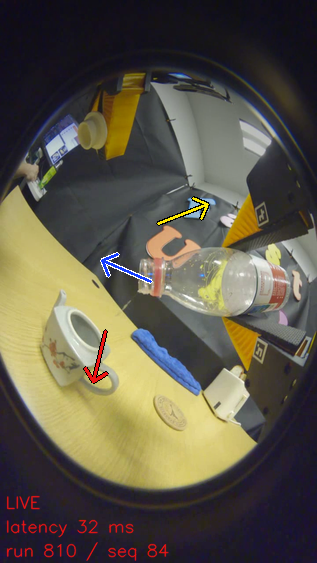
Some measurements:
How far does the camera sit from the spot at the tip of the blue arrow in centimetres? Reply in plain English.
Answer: The spot at the tip of the blue arrow appears at a camera distance of 99.8cm.
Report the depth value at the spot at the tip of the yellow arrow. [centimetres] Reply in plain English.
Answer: The spot at the tip of the yellow arrow is at a depth of 119.4cm.
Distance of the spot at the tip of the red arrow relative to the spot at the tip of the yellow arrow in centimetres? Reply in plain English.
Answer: The spot at the tip of the yellow arrow and the spot at the tip of the red arrow sit about 151.8cm from each other.
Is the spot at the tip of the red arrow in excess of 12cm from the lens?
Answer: yes
